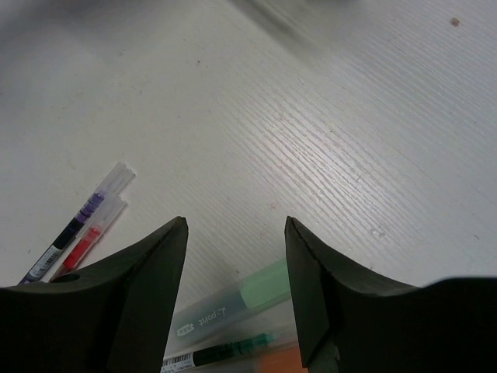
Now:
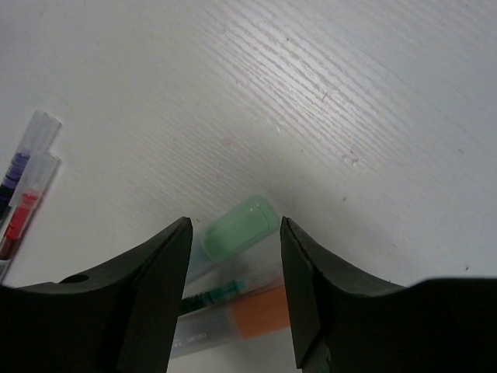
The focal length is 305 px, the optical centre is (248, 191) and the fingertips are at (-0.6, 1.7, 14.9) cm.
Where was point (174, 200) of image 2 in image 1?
[219, 250]
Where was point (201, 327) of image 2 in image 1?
out of view
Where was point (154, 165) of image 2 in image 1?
[206, 218]
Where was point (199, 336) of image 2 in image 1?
out of view
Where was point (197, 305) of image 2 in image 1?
[226, 354]
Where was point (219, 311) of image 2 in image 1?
[246, 363]
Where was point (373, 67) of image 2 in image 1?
[400, 160]
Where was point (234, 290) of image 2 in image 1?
[263, 342]
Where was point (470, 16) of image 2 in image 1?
[479, 131]
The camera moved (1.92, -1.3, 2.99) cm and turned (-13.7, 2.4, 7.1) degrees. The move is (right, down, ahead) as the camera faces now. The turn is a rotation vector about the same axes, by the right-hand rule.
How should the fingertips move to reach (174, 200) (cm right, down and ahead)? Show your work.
In image 1: (219, 250)
Lens distortion: small
With the camera's turn undone = (219, 250) rotated by (13.7, -2.4, -7.1) degrees = (210, 180)
Shift in x = 210 - 174 = 36 px
Pixels from centre = 210 - 248 = -38 px
Depth = (focal length * move right - pixels from centre * move ahead) / shift = (305 * 1.92 - (-38) * 2.99) / 36 = (585.6 - (-113.62)) / 36 = 699.22 / 36 = 19.4 cm
Right of the camera = (x - centre x) * depth / focal length = (174 - 248) * 19.4 / 305 = -4.7 cm
Down from the camera = (y - centre y) * depth / focal length = (200 - 191) * 19.4 / 305 = 0.6 cm
From the fingertips = (right, down, depth) - fingertips = (-4.7, 0.6, 19.4) - (-0.6, 1.7, 14.9) = (-4.1, -1.1, 4.5) cm
Between the fingers? no
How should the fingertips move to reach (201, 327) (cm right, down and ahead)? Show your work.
In image 1: out of view, so can't triangulate
Estimated depth ≈ 19.3 cm
Right of the camera = (x - centre x) * depth / focal length = (201 - 248) * 19.3 / 305 = -3.0 cm
Down from the camera = (y - centre y) * depth / focal length = (327 - 191) * 19.3 / 305 = 8.6 cm
From the fingertips = (right, down, depth) - fingertips = (-3.0, 8.6, 19.3) - (-0.6, 1.7, 14.9) = (-2.4, 6.9, 4.4) cm
Between the fingers? no
